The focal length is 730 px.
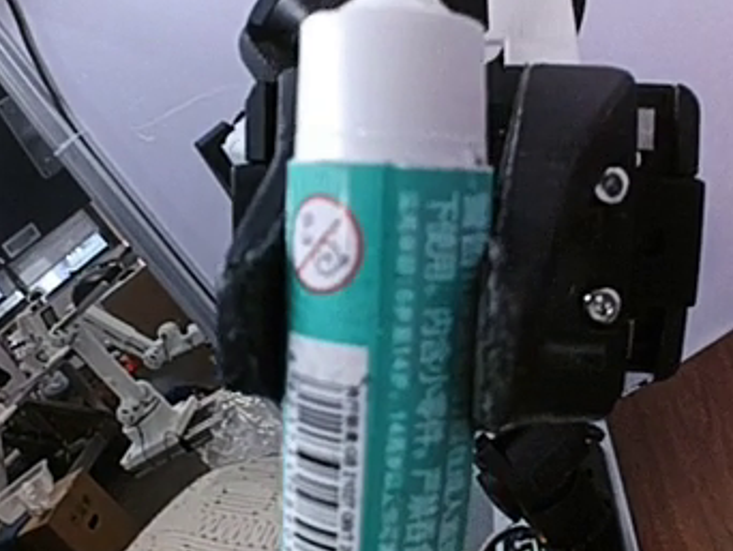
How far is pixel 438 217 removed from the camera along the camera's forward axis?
7.3cm

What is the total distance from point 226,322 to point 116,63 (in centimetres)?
65.5

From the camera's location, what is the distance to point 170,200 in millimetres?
710

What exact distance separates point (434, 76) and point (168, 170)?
663 millimetres

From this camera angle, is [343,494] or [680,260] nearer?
[343,494]

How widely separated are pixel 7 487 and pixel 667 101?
3.43 meters

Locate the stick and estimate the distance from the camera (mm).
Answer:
(384, 356), 74 mm

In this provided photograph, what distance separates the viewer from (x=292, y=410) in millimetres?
80

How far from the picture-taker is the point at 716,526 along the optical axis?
486 mm

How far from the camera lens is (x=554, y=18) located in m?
0.15

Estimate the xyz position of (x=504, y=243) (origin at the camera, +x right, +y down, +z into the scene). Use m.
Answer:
(0.015, -0.003, 0.077)

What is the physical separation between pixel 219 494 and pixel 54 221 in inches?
14.95

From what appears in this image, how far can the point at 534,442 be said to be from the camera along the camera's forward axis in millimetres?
506

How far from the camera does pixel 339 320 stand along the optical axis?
0.07m

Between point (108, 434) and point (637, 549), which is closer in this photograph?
point (637, 549)

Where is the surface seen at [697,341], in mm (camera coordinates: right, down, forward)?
(340, 71, 694)

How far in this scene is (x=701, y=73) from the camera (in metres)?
0.61
